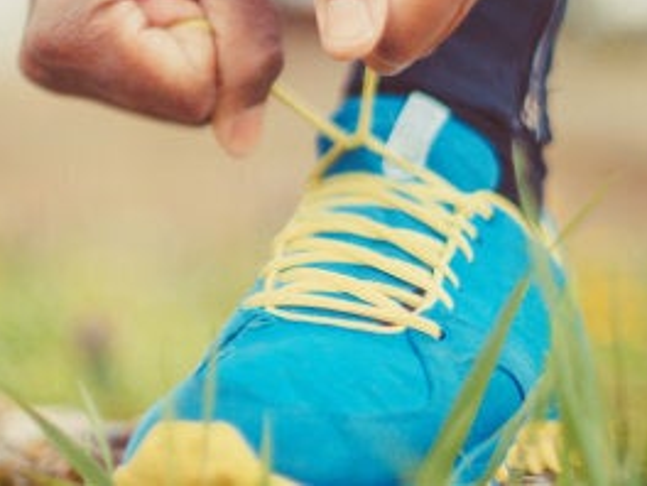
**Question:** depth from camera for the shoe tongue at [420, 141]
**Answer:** Depth: 0.832 m.

